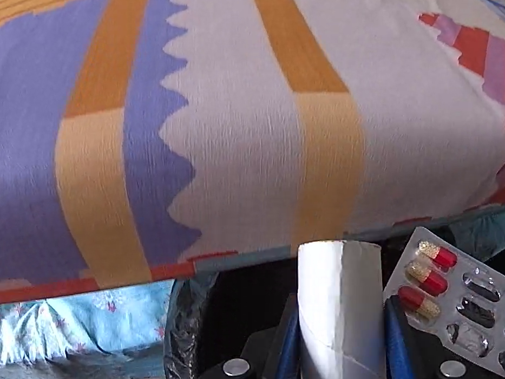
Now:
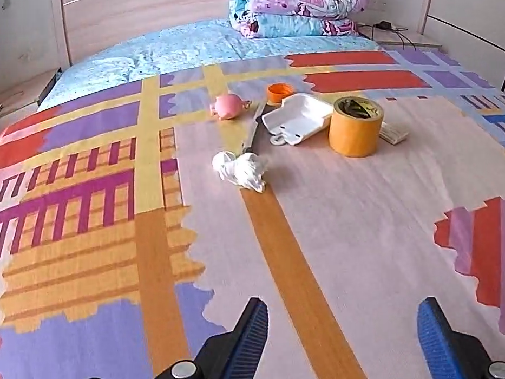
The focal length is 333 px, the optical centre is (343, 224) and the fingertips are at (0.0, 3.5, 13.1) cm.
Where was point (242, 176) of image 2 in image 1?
out of view
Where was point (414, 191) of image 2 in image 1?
out of view
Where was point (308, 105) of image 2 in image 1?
out of view
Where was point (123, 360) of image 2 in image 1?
[70, 28]
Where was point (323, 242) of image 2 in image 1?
out of view
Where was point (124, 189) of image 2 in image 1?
out of view
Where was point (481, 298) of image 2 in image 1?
[464, 63]
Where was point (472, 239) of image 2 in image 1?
[457, 34]
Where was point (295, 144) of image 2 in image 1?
out of view
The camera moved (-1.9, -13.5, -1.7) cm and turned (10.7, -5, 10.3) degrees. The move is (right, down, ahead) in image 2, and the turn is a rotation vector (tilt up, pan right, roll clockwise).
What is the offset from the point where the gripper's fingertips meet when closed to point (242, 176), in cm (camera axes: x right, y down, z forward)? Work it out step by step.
Match in image 1: out of view, so can't triangulate
Depth by eye ≈ 24.5 cm
Right of the camera ≈ -7.7 cm
Down from the camera ≈ -3.7 cm
Offset = (right, down, depth) - fingertips = (-7.7, -3.7, 24.5) - (0.0, 3.5, 13.1) = (-7.7, -7.2, 11.4) cm
Between the fingers? no
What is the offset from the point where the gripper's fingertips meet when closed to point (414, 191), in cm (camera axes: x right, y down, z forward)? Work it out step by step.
Match in image 1: out of view, so can't triangulate
Depth by eye ≈ 28.5 cm
Right of the camera ≈ 6.3 cm
Down from the camera ≈ -2.8 cm
Offset = (right, down, depth) - fingertips = (6.3, -2.8, 28.5) - (0.0, 3.5, 13.1) = (6.3, -6.3, 15.4) cm
Between the fingers? no
